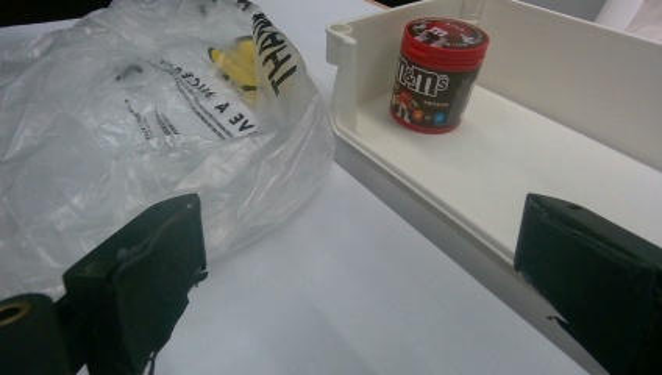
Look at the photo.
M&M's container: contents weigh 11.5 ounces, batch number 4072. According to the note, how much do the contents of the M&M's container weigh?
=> 11.5 ounces
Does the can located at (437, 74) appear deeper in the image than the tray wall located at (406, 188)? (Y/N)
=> Y
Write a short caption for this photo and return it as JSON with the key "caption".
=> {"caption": "A robot gripper faces a plastic bag and a white bin holding an M&M's container"}
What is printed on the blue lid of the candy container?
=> The lid is red, not blue; it has an M&M's design.
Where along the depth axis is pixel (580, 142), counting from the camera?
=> 11.4 in
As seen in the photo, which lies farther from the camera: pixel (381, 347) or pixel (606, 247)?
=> pixel (381, 347)
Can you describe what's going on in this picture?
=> Two dark gripper fingers reach in over a white surface. On the left is a crumpled, see-through plastic bag with black printing and a yellow graphic, and on the right is a white tray or bin with a red and brown M&M's container standing inside it.
